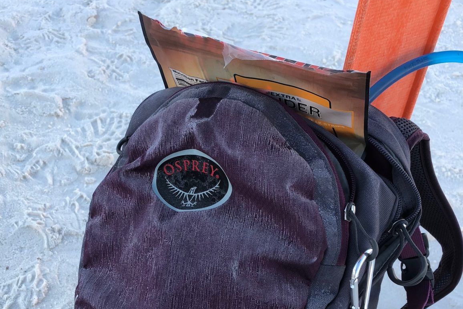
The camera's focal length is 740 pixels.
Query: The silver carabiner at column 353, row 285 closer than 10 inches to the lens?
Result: Nope
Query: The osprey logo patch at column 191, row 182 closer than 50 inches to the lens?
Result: Yep
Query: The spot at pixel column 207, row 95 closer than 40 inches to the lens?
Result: Yep
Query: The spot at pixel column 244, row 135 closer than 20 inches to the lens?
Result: Nope
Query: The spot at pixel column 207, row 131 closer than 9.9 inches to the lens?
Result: Nope
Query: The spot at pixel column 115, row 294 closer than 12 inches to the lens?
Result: Nope
